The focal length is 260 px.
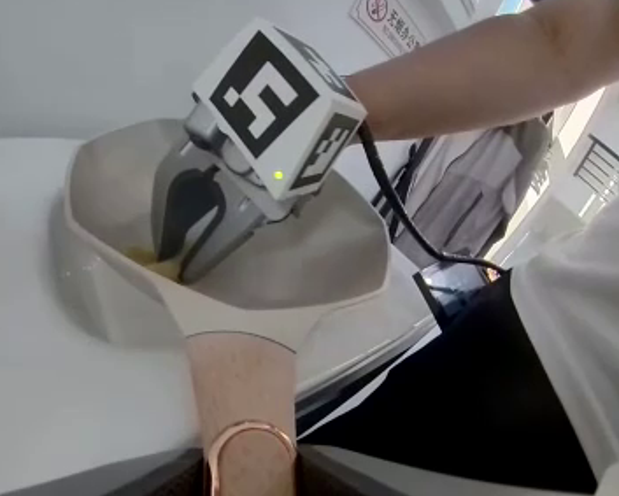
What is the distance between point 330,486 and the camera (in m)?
0.056

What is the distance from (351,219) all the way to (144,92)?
353 mm

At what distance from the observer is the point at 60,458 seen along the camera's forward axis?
0.200ft

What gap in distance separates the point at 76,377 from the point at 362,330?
0.908ft

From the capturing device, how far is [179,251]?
220mm

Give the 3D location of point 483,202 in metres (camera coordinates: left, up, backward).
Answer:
(-0.622, 0.184, -0.930)

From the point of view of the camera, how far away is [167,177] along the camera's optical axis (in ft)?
0.662

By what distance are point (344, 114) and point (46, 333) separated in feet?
0.708

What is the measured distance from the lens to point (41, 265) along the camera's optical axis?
5.11 inches

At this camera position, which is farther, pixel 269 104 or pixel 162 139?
pixel 162 139

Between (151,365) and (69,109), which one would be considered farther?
(69,109)

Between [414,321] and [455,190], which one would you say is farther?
[455,190]

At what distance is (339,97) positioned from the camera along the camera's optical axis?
13.6cm

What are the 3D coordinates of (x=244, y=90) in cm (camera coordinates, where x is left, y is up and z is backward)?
(3.2, 9.0, -14.2)

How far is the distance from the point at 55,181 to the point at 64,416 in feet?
0.800

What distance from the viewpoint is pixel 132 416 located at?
3.94 inches

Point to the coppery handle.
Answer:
(253, 454)

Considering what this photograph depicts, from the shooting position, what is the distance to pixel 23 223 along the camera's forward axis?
5.63 inches
